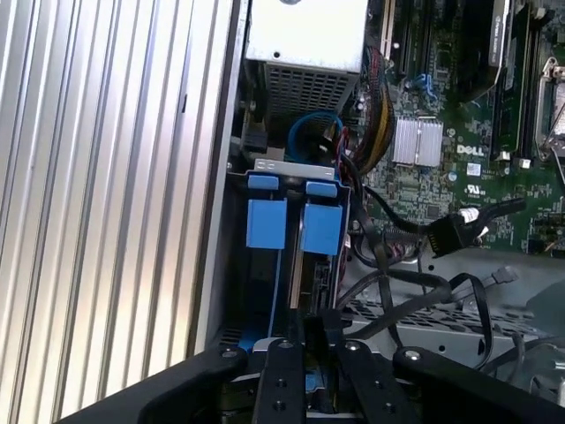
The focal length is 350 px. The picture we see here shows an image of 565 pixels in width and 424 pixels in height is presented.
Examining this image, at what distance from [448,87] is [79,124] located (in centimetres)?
36.3

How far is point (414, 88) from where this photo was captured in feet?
1.087

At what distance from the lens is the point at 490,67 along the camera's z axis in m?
0.266

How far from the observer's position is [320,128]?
0.265m

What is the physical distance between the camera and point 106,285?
1.124 feet

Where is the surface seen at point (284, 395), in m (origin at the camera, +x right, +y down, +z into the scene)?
(0.000, 0.043, 0.083)

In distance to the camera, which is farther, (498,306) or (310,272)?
(498,306)

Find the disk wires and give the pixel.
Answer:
(455, 231)

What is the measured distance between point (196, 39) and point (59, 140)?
0.561 ft

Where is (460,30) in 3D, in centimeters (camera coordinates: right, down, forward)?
(16.9, -17.8, 33.0)

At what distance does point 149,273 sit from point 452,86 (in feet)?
1.134

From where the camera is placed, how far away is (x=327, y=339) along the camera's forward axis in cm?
12.3

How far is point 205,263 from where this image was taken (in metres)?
0.177

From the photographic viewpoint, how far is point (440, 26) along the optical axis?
33.3 centimetres

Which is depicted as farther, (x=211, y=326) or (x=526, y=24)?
(x=526, y=24)

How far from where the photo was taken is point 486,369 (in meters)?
0.232

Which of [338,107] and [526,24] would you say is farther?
[526,24]

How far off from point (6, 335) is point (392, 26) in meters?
0.475
